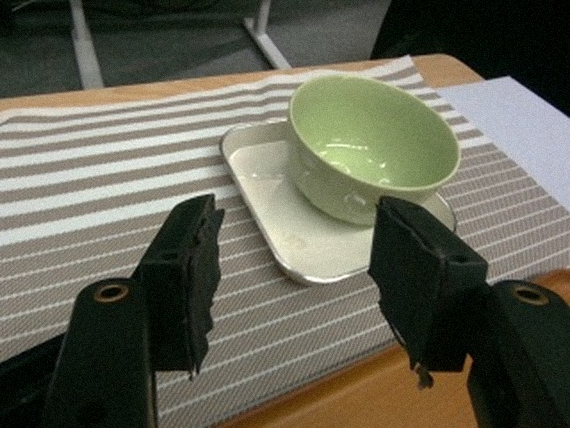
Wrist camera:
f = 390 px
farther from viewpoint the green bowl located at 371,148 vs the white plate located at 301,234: the green bowl
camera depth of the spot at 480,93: 47.7 centimetres
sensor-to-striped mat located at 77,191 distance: 26.2 centimetres
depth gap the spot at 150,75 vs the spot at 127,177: 111.6 centimetres
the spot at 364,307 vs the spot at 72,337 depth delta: 19.4 centimetres
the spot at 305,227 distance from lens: 28.1 centimetres
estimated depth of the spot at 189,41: 159.8 centimetres
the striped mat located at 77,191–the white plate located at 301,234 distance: 16.1 centimetres
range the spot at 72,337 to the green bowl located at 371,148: 29.6 centimetres
